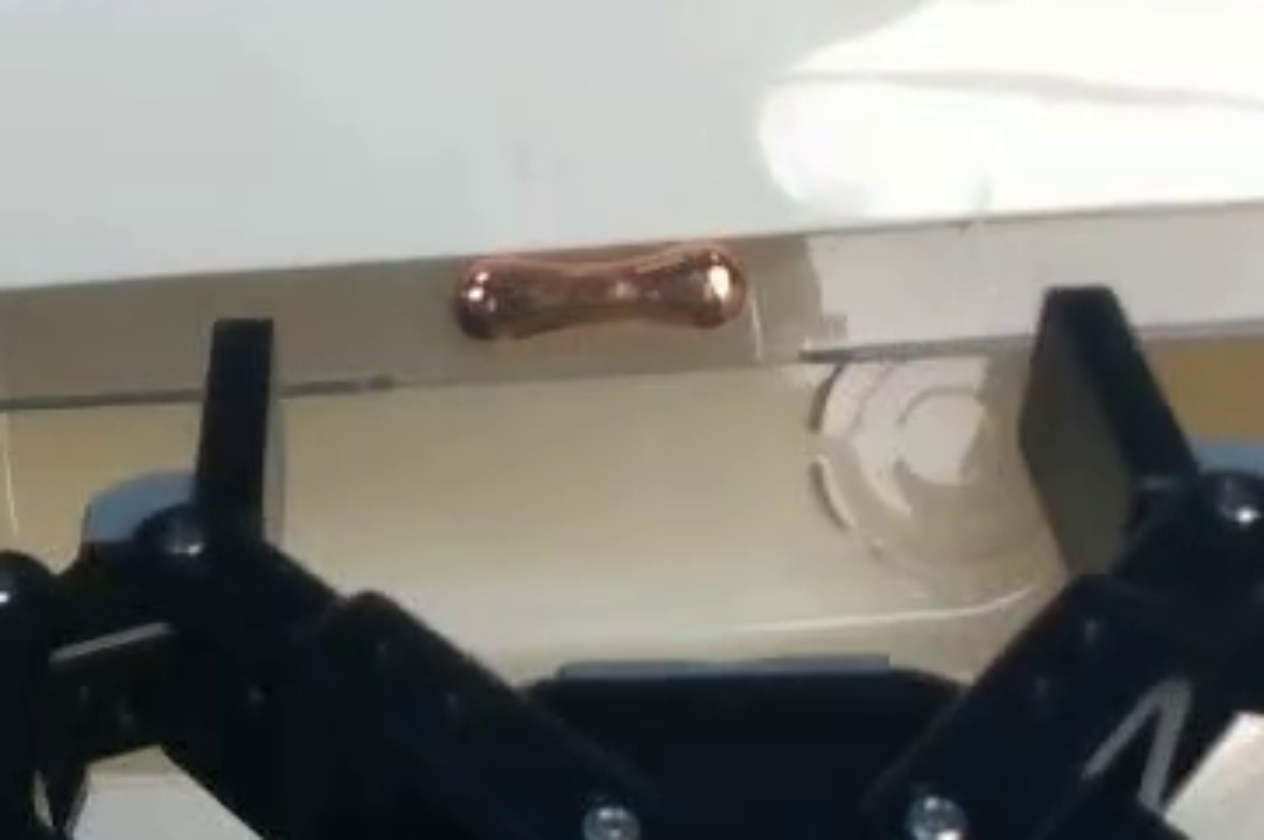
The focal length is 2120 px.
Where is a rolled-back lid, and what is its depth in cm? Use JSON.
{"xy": [544, 40], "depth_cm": 31.6}
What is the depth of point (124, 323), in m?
0.325
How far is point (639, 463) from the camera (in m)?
0.565
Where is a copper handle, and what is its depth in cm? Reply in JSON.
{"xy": [596, 295], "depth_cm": 31.8}
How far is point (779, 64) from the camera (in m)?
0.313
